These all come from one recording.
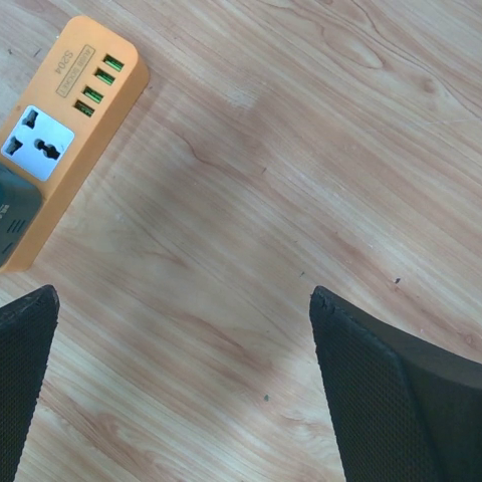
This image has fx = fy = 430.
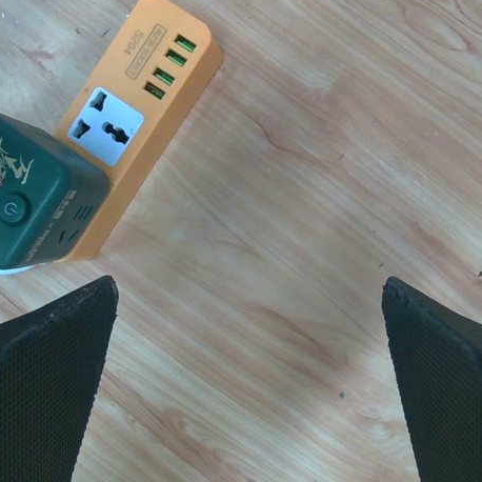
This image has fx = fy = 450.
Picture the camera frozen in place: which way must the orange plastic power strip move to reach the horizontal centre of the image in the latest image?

Right

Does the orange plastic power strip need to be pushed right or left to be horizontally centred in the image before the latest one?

Right

